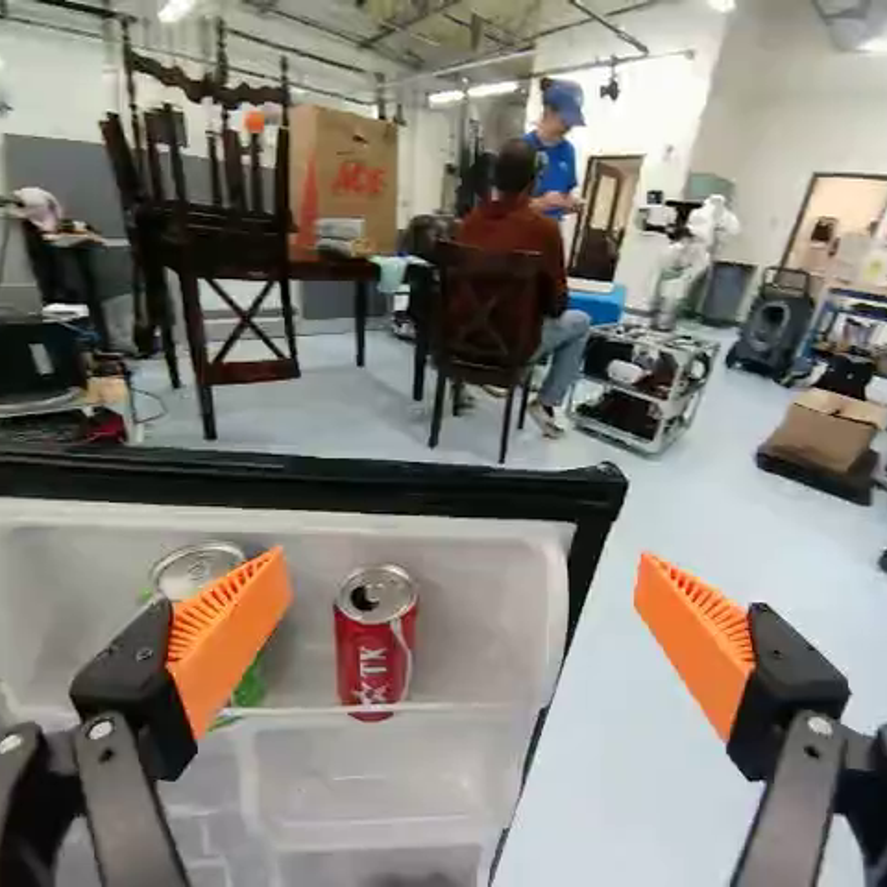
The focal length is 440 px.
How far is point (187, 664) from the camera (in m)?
0.114
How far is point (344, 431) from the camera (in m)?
2.162
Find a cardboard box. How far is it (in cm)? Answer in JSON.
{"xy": [828, 435], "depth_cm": 223.9}
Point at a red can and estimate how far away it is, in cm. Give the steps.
Location: (377, 640)
Opposite edges: (366, 704), (379, 566)
Apparent size = √((379 − 366)² + (704 − 566)²) = 139 px
Actual size ≈ 9.3 cm
Depth = focal length × actual size ÷ apparent size = 440 × 9.3 ÷ 139 = 29.4 cm
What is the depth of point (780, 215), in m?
6.028
